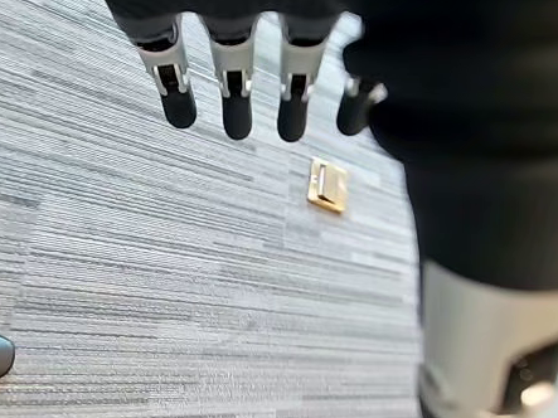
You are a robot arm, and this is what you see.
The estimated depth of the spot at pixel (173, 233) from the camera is 70.8 cm.
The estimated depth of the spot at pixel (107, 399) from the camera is 61.1 cm.
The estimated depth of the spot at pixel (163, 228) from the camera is 69.9 cm.
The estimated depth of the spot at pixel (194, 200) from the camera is 74.1 cm.
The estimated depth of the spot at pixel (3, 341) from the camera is 54.6 cm.
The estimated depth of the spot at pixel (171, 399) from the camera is 66.3 cm.
